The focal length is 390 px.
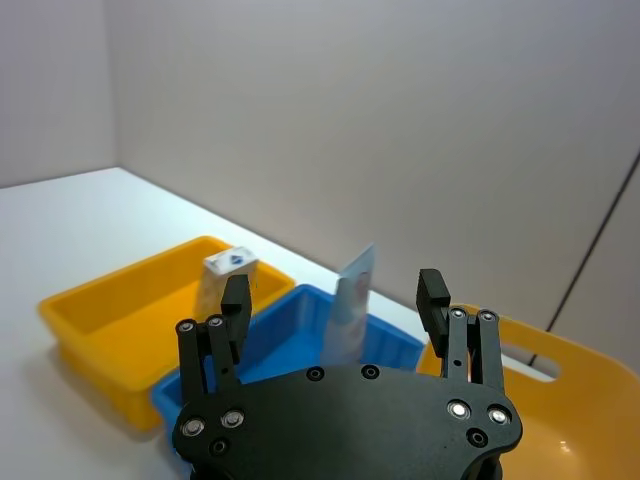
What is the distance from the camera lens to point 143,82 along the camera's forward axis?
31.10 inches

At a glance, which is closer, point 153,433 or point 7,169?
point 153,433

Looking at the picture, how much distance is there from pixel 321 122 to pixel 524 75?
28.2 centimetres

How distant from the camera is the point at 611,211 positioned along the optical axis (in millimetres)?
447

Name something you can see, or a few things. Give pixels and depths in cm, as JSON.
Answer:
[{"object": "tube", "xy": [350, 305], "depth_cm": 37.5}]

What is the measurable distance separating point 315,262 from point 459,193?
0.280m

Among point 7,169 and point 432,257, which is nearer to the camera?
point 432,257

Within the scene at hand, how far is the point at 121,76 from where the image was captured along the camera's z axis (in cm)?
82.4

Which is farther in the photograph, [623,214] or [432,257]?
[432,257]

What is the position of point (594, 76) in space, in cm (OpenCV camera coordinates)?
(29.2, -17.3, 41.6)

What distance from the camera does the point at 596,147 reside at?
435mm

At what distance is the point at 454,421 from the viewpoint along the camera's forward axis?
98 mm

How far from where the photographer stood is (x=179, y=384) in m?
0.346

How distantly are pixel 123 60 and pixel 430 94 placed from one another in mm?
651

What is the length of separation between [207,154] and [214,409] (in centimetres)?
70.9

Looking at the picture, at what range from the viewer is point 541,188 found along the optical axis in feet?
1.563

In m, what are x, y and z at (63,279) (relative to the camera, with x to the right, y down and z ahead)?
(-0.362, 0.058, 0.545)

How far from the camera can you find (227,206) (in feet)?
2.538
